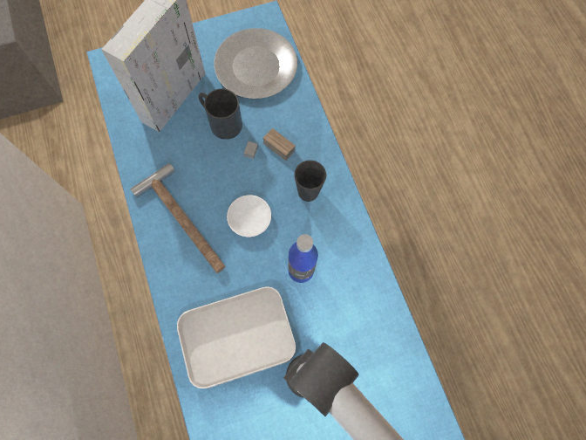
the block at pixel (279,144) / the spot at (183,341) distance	50.6cm
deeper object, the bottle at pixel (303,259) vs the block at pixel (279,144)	the block
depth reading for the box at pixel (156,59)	103.6cm
